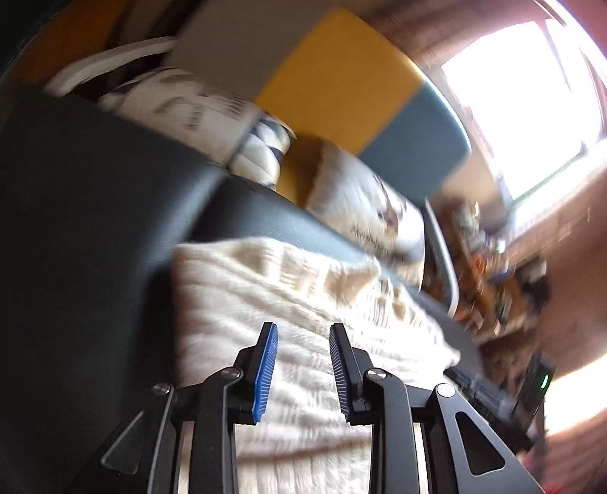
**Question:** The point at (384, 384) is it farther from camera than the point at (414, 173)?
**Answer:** Nope

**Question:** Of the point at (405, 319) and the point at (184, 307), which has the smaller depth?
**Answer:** That's the point at (184, 307).

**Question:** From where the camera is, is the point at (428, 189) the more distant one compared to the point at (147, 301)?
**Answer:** Yep

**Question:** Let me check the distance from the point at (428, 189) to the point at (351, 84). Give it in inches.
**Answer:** Best guess: 19.9 in.

